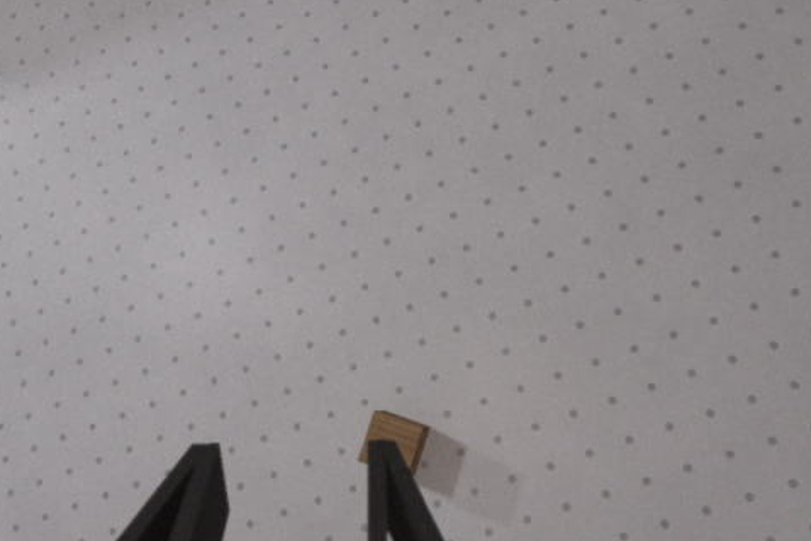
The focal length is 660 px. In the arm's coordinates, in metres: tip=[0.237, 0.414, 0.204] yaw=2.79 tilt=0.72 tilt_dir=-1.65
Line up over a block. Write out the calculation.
Block: at (401, 431)
Going straight down, the gripper lands at: (469, 429)
Gap right in the picture ≈ -0.027 m
Gap up in the picture ≈ 0.001 m
Picture right, in the arm's axes = (cos(yaw), sin(yaw)) = (cos(2.79), sin(2.79)) = (-0.939, 0.344)
Picture up, in the arm's axes = (-sin(yaw), cos(yaw)) = (-0.344, -0.939)
Move = gap right × picture right + gap up × picture up = -0.027 × (-0.939, 0.344) + 0.001 × (-0.344, -0.939) = (0.025, -0.010) m
Goal = tip + move = (0.237, 0.414) + (0.025, -0.010) = (0.262, 0.404) m
Length of the move = √(0.025² + (-0.010)²) = 0.027 m
Lined up before moving (within 0.02 m)? 0.027 ≥ 0.02, so no
